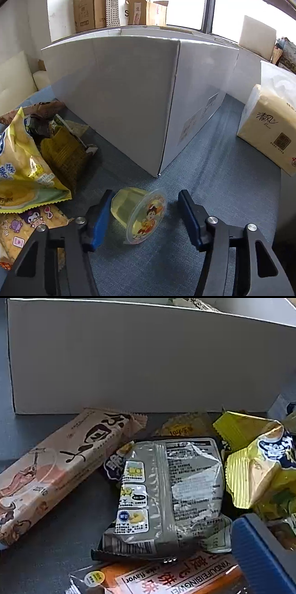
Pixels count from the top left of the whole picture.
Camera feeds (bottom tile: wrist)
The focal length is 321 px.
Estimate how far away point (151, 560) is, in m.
0.203
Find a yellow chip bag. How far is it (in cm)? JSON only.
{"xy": [263, 469], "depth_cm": 19.1}
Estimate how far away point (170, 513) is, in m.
0.203
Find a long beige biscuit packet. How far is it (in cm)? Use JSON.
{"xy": [45, 480], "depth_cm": 21.2}
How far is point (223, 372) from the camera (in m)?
0.285
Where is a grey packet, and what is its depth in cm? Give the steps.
Pixel: (170, 495)
Opposite edges: (119, 498), (222, 498)
Size in pixels = 222 - 119 = 103 px
True size ≈ 7.0 cm
Depth = focal length * true size / size in pixels = 321 * 7.0 / 103 = 21.8 cm
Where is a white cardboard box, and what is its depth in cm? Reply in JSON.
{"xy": [149, 355], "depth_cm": 26.0}
